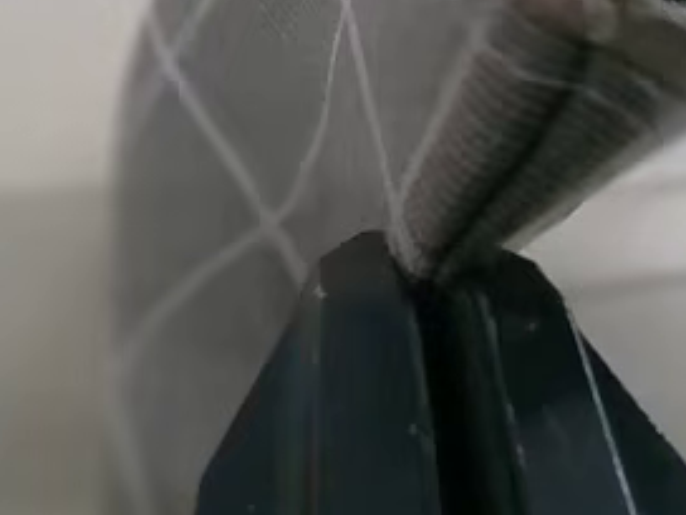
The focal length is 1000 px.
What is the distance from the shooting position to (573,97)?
0.228ft

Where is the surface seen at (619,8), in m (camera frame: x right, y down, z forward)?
(0.018, -0.017, 0.066)

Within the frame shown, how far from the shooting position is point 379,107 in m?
0.10

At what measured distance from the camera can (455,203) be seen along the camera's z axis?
77 mm

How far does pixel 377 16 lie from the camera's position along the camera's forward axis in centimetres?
10.1

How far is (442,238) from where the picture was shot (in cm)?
7.8

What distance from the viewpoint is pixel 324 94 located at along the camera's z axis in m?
0.12

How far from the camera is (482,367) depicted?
0.07 metres

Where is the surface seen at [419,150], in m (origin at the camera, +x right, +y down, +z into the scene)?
(0.006, -0.009, 0.080)

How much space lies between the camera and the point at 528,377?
6.8cm

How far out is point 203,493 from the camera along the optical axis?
0.07 meters
